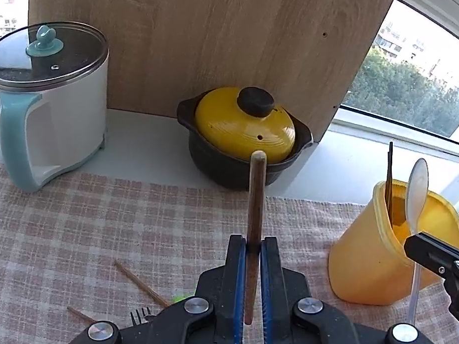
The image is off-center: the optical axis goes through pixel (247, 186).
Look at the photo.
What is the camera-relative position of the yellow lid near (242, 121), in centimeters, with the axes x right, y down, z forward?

-1.0, -6.0, 39.1

